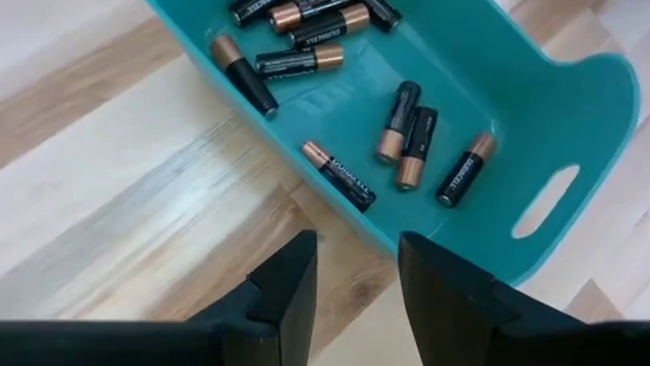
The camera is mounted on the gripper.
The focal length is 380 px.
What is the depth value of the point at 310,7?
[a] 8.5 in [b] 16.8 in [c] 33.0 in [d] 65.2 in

a

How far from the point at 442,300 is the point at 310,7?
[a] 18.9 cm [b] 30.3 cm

a

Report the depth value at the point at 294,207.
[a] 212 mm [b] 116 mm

a

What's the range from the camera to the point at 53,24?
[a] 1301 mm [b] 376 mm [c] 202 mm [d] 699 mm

c

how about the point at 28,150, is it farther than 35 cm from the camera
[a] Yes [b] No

b

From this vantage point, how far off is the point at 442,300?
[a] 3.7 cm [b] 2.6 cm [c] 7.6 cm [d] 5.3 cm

c

